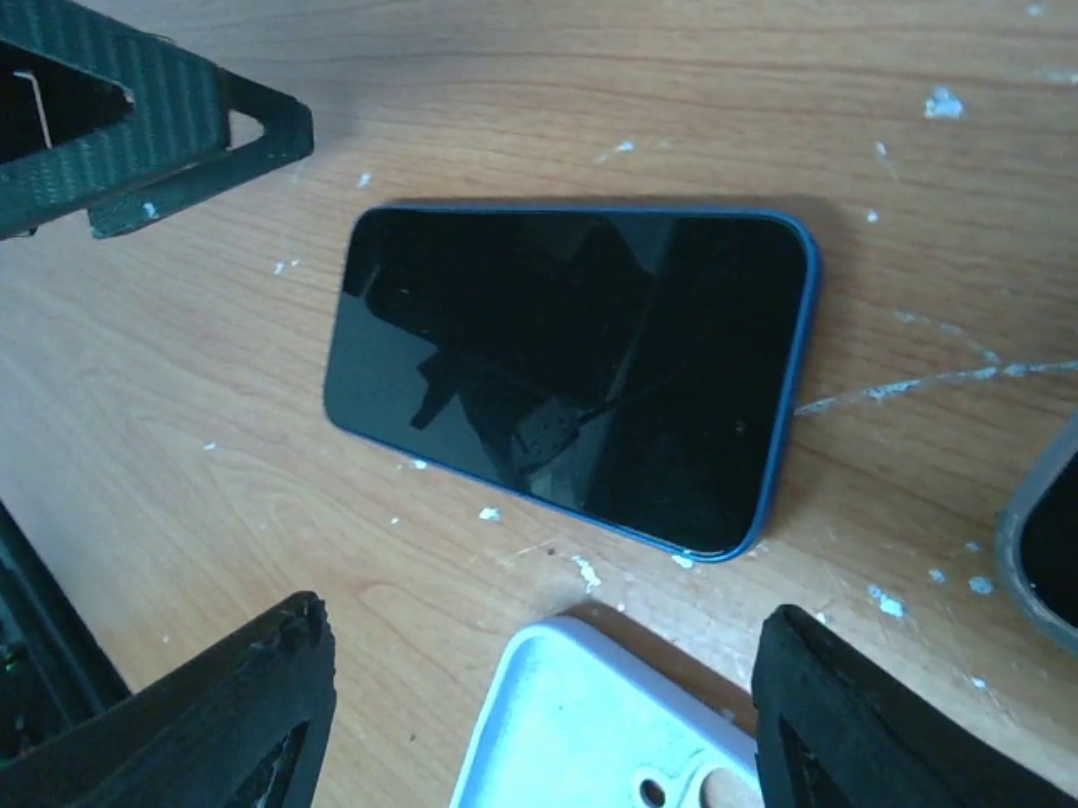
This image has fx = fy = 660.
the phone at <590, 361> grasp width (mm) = 71
